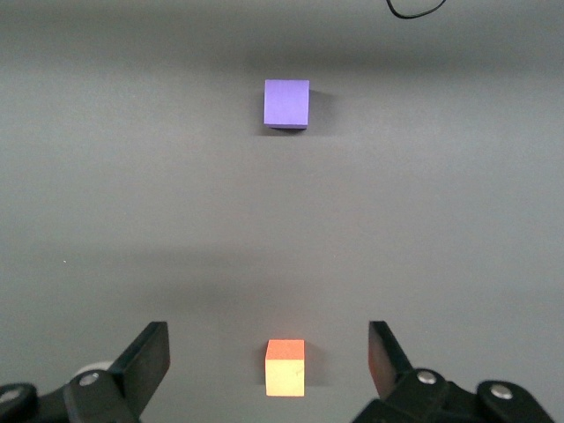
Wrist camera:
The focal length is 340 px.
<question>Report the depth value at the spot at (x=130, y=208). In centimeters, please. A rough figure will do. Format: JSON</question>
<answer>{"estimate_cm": 57}</answer>
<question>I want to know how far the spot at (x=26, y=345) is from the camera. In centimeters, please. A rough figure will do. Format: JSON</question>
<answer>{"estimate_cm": 61}</answer>
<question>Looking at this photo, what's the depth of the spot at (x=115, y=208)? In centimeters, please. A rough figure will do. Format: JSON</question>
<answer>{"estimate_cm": 57}</answer>
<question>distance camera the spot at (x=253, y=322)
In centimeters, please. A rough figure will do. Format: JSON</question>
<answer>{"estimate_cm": 58}</answer>
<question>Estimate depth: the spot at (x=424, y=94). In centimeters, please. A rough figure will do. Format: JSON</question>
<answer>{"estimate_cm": 51}</answer>
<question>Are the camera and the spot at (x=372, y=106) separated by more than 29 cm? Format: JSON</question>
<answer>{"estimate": true}</answer>
